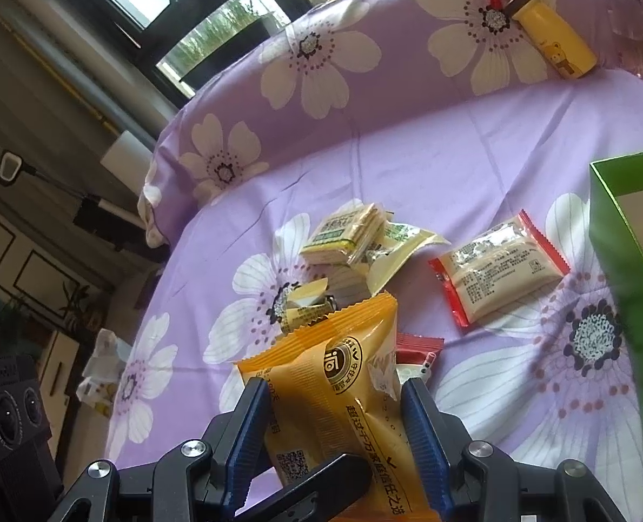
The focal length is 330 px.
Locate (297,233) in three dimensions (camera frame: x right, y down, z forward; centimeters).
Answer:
(-3.0, -3.5, 41.7)

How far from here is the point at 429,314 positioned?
0.814 ft

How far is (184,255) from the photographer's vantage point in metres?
0.58

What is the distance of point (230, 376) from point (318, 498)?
27.8 centimetres

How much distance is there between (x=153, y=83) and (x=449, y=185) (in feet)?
4.56

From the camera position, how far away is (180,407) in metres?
0.35

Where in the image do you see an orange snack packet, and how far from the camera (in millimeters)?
[332, 395], 101 millimeters

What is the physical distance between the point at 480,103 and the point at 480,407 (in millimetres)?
383

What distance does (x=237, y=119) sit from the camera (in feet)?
1.97

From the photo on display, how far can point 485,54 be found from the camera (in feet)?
1.25

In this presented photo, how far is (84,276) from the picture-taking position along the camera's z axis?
199.1cm

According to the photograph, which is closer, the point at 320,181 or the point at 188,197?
the point at 320,181

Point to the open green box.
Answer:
(629, 276)

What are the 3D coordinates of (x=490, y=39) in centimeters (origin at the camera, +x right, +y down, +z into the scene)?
(23.9, -33.6, 36.4)

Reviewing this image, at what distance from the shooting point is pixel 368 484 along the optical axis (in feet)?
0.30

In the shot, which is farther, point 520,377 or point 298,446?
point 520,377

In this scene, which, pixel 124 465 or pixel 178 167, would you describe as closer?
pixel 124 465

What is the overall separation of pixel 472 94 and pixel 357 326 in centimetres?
44.4

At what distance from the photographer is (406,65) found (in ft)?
1.45

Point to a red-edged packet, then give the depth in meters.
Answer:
[499,271], 0.219 meters
